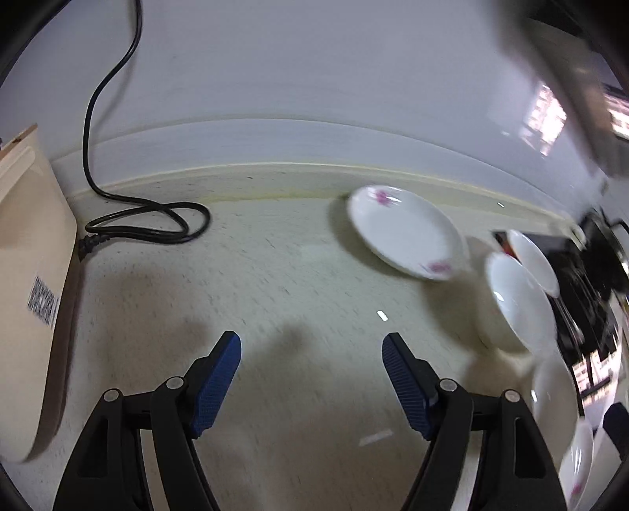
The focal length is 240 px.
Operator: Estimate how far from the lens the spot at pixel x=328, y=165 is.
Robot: Roughly 10.7 in.
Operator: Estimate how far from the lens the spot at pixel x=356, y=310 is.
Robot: Roughly 7.8 in.
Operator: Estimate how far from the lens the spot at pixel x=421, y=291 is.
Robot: Roughly 8.8 in.
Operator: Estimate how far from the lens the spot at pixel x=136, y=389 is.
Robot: Roughly 4.9 in.
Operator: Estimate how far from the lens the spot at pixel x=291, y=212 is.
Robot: Roughly 10.5 in.
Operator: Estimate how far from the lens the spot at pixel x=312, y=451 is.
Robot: Roughly 4.9 in.
